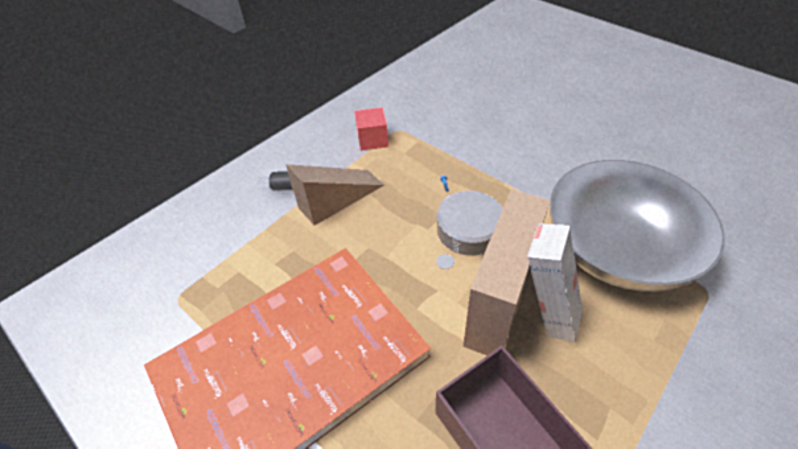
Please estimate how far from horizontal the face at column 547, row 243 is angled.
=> 19°
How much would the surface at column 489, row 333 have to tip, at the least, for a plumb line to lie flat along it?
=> 0°
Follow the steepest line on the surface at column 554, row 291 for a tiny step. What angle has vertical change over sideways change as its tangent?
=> 90°
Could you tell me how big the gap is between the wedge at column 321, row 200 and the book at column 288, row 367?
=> 7 cm
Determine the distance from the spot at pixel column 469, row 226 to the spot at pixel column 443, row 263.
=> 6 cm
